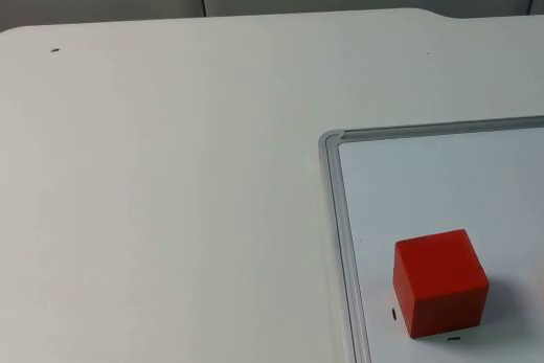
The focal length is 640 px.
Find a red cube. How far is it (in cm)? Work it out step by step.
Pixel: (440, 281)
Edges: (431, 236), (449, 330)
Size in pixels = √((449 - 431)² + (330 - 236)²) = 96 px
Real size ≈ 6.5 cm
Distance = focal length · real size / size in pixels = 640 · 6.5 / 96 = 43.3 cm
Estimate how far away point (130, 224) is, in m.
0.516
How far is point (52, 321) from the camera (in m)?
0.454
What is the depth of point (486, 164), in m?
0.554
